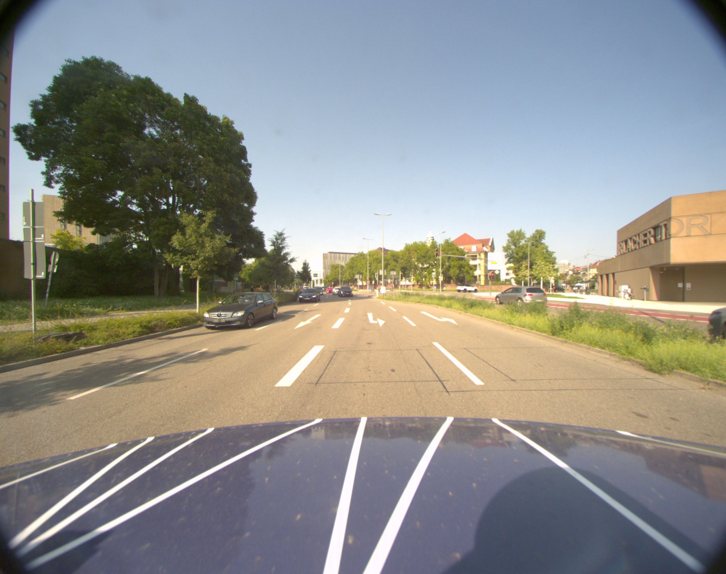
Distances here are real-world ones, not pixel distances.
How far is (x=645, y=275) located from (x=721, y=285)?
12.9 ft

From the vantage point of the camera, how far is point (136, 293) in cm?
2909

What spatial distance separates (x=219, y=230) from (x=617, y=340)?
94.3ft

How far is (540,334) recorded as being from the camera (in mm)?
7296

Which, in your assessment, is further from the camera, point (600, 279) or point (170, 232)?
point (600, 279)

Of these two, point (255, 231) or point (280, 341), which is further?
point (255, 231)

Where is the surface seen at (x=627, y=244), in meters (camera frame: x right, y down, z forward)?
(26.46, -4.55, 25.67)

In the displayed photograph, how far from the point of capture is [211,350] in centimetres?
728

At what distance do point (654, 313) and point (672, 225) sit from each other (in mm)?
8501

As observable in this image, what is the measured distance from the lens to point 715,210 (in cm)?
1686

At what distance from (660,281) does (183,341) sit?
32.6 metres

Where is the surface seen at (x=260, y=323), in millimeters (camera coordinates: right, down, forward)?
(-5067, 1635, 12364)

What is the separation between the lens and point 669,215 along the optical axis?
1807 centimetres

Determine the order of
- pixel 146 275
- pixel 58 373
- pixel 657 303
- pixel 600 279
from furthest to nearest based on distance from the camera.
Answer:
pixel 600 279 → pixel 146 275 → pixel 657 303 → pixel 58 373

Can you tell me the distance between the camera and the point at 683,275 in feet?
65.6

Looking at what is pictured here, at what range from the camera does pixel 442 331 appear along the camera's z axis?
30.1ft

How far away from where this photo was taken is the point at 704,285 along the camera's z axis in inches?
765

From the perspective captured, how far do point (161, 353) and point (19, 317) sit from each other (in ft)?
31.6

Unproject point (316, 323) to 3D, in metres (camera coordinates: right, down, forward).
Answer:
(-2.25, 1.56, 12.04)

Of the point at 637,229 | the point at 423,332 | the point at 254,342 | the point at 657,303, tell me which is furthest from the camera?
the point at 637,229

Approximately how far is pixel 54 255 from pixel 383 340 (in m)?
30.8

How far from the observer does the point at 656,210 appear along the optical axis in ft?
65.5
